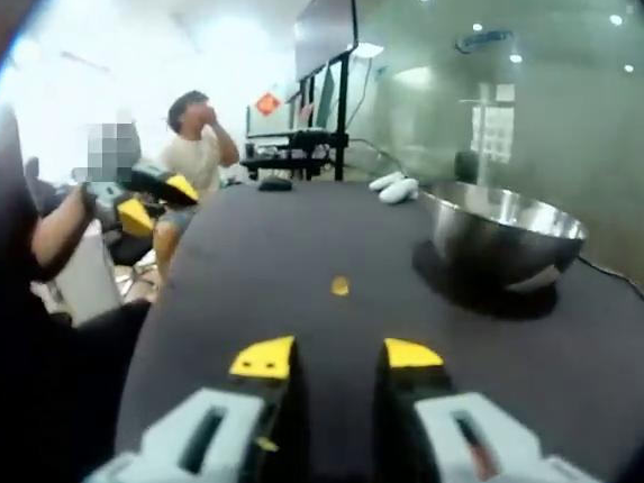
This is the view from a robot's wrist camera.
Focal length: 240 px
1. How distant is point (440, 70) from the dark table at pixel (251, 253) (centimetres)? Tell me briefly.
I'd say 83.3 centimetres.
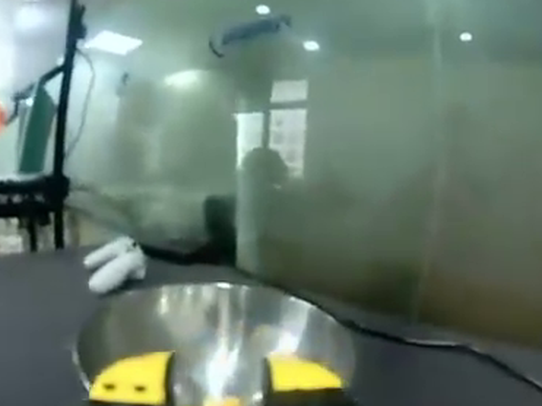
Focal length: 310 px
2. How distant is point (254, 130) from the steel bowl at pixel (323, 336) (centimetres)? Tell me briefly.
I'd say 47.7 centimetres.
